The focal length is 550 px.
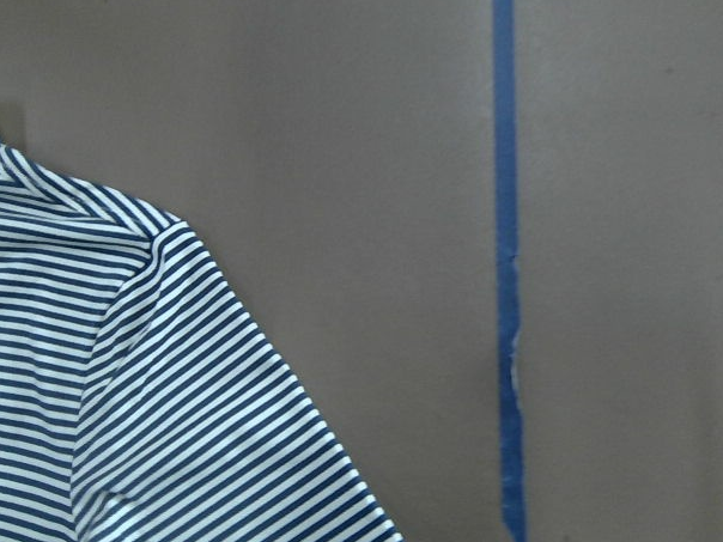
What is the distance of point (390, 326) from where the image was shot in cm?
25.6

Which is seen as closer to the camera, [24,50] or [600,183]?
[600,183]

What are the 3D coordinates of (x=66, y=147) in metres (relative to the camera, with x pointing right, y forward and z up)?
(-0.157, 0.295, 0.066)

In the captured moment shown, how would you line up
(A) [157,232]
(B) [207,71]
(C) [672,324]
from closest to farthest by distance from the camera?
(C) [672,324] → (A) [157,232] → (B) [207,71]

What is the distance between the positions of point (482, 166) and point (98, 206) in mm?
192

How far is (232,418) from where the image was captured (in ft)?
0.828

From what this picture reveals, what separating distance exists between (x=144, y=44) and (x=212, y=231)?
114mm

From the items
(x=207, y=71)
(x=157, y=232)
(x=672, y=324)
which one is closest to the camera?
(x=672, y=324)

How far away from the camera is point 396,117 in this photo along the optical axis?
0.896ft

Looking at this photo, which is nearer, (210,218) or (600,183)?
(600,183)

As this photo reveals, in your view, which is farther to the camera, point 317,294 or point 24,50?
point 24,50

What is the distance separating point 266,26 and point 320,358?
0.175m

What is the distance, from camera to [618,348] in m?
0.241

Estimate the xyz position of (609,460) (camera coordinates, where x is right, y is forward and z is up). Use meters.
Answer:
(0.105, 0.234, -0.080)

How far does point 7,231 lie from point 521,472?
273 mm

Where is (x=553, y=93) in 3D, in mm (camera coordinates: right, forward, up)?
(92, 264, 85)

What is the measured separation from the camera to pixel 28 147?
0.979 ft

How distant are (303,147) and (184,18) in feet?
0.335

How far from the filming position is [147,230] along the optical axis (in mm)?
267

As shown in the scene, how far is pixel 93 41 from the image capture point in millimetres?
304

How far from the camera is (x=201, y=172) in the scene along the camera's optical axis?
0.927 feet

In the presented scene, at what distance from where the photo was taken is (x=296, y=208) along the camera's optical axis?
27.2 centimetres

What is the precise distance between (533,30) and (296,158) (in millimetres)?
132
